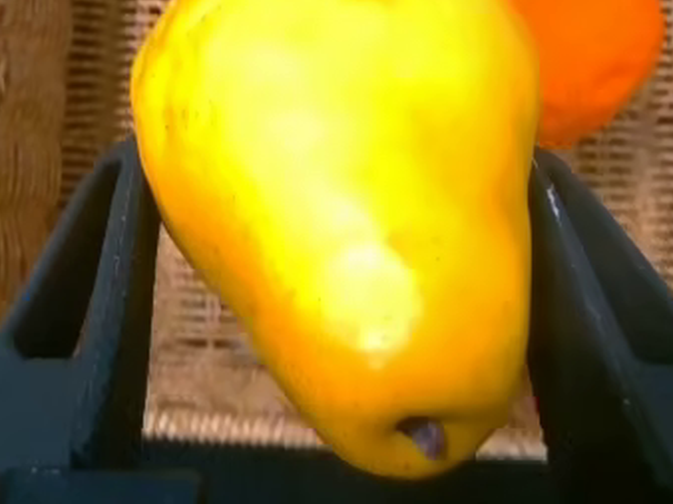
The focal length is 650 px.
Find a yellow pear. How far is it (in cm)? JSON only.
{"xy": [335, 70], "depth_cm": 9.0}
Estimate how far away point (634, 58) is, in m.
0.175
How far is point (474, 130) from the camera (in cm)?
9.2
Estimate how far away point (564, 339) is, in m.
0.100
